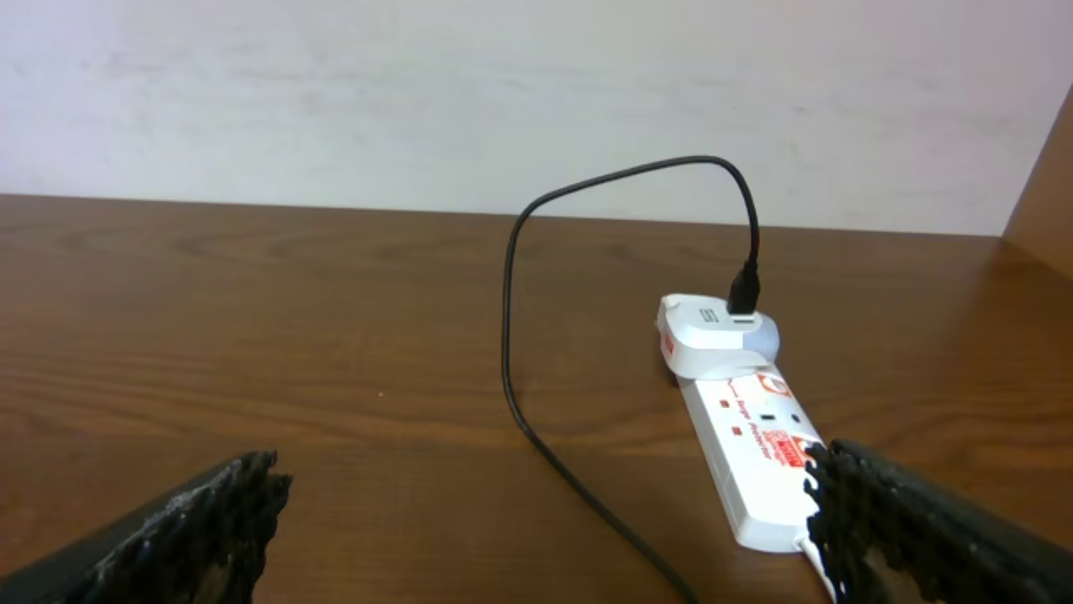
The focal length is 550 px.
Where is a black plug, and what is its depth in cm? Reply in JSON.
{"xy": [743, 299], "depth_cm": 34.8}
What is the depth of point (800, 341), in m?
0.428
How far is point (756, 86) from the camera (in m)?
0.553
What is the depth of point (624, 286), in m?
0.492
